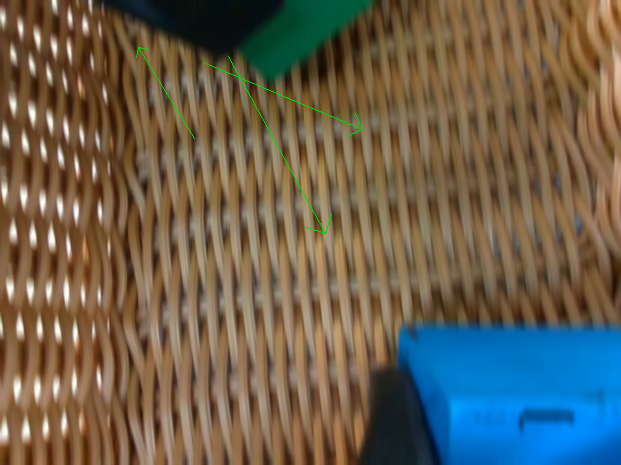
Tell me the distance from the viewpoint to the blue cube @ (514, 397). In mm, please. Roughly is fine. Around 87 millimetres
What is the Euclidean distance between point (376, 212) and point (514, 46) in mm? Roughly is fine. Around 62 millimetres
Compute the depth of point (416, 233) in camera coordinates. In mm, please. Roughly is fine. Around 162 millimetres
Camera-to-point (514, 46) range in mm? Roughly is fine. Around 169 millimetres
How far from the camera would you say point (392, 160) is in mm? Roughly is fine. Around 167 millimetres
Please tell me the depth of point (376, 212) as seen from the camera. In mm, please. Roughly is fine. Around 166 millimetres
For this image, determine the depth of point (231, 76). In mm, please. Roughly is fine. Around 180 millimetres
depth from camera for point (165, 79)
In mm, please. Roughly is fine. Around 183 millimetres
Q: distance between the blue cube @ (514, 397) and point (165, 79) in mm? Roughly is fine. Around 142 millimetres
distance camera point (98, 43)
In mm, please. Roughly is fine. Around 184 millimetres
